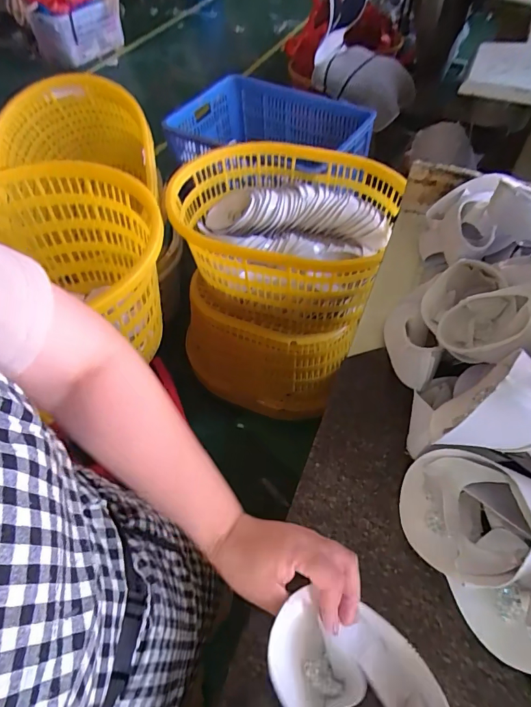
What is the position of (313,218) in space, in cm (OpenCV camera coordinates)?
(13.6, -37.4, 115.3)

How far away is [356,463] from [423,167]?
0.556 metres

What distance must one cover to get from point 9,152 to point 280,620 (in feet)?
4.710

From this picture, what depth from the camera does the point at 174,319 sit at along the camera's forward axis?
144.8 cm

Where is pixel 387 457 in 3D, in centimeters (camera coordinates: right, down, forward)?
(15.0, 12.7, 49.5)

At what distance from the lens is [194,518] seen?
0.358m

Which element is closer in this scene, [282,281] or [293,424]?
[282,281]

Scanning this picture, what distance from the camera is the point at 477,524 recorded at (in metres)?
0.436

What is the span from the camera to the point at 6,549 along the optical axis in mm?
171

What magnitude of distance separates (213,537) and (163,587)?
5.9 cm

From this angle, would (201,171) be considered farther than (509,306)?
Yes

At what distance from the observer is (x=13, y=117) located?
119.1cm

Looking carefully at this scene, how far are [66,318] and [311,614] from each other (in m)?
0.303

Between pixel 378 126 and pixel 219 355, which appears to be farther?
pixel 378 126

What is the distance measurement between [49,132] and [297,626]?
1.515 m

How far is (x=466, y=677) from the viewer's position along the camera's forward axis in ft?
1.212

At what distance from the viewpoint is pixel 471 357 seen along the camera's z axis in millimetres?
460

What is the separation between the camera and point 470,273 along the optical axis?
0.564 m

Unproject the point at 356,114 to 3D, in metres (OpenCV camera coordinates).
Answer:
(0.299, -0.774, 1.353)

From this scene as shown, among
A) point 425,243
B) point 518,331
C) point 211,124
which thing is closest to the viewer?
point 518,331

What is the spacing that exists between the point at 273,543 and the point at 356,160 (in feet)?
3.514

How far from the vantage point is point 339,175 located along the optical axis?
118.8 centimetres

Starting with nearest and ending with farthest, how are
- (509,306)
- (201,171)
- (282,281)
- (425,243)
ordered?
(509,306) < (425,243) < (282,281) < (201,171)
